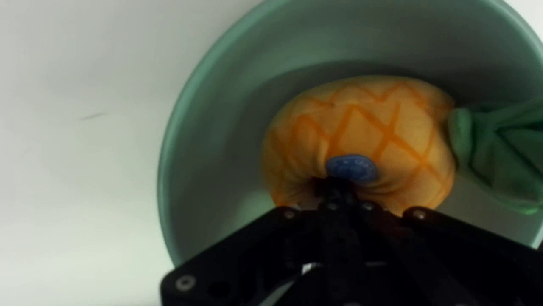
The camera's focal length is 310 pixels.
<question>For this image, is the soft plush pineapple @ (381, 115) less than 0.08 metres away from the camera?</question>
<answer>nope</answer>
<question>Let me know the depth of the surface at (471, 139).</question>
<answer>about 0.150 metres</answer>
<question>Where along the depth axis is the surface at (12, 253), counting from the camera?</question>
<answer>about 0.206 metres</answer>
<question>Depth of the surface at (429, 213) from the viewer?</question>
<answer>about 0.119 metres</answer>
